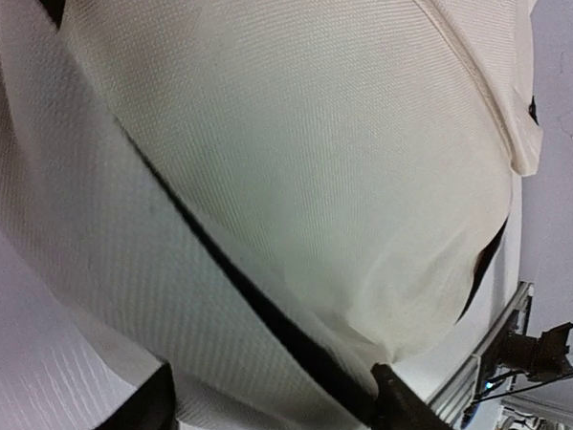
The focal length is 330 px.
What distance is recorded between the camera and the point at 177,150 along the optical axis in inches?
4.65

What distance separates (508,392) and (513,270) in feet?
1.081

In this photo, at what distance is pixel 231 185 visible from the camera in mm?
132

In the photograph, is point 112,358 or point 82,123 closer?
point 82,123

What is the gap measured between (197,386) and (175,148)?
84 mm

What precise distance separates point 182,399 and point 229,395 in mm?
15

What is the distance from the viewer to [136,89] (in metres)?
0.113

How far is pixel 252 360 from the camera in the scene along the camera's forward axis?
0.234 ft

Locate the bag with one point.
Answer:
[296,163]

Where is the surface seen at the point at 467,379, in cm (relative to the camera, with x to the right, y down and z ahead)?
(25.6, 23.2, 37.1)

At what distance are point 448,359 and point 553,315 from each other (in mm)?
415

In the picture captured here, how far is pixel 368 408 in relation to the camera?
76 mm

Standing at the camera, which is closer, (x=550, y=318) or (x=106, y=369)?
(x=106, y=369)

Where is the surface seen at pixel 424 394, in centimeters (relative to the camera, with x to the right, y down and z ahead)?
(15.7, 20.2, 30.9)

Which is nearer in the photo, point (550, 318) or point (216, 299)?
point (216, 299)

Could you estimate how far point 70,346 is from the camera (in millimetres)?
110

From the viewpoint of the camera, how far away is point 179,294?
0.069 metres

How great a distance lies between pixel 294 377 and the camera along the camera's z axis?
0.072 meters
